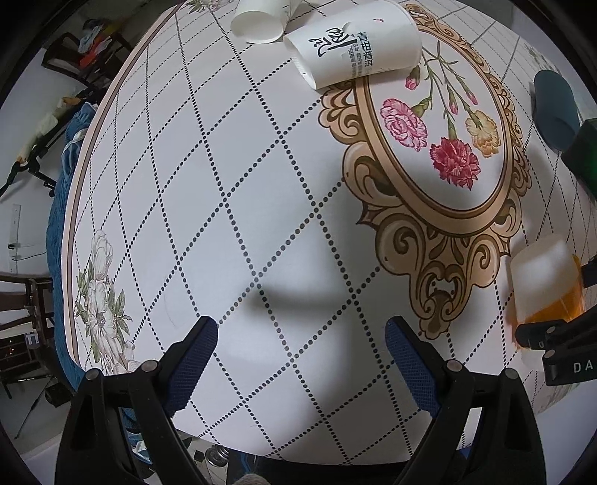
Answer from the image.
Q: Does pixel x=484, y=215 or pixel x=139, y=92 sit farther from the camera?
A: Pixel x=139, y=92
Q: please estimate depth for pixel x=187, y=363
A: Around 3.0 inches
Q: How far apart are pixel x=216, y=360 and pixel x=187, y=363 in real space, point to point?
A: Around 3.7 inches
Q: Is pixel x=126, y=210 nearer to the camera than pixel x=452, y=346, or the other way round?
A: Pixel x=452, y=346
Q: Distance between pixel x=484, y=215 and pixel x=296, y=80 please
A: Around 7.4 inches
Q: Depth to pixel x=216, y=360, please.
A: Around 6.2 inches
